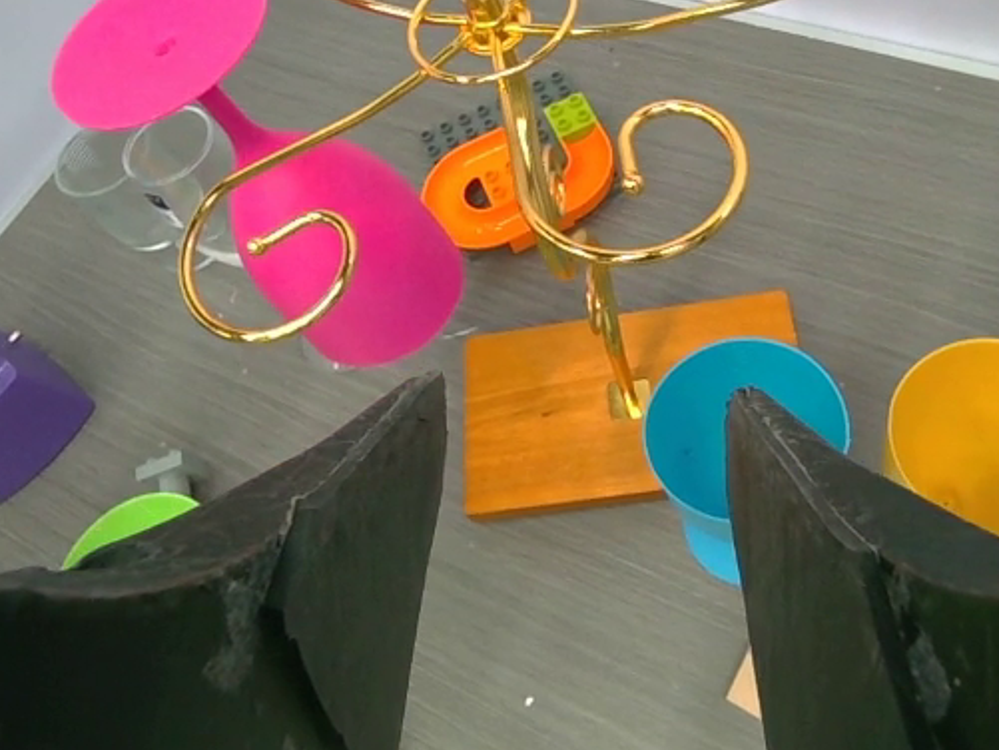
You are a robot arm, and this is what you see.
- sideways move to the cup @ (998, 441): 19.3 centimeters to the right.
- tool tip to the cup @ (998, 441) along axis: 12.6 centimeters.
